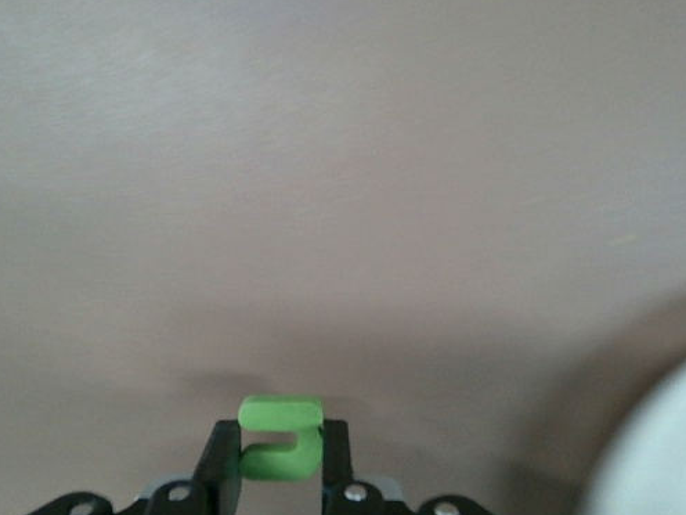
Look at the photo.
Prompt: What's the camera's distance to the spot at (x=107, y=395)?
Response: The spot at (x=107, y=395) sits about 0.184 meters away.

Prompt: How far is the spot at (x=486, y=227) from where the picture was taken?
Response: I'd estimate 0.185 meters.

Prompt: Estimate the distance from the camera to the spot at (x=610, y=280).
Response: That's 0.187 meters.

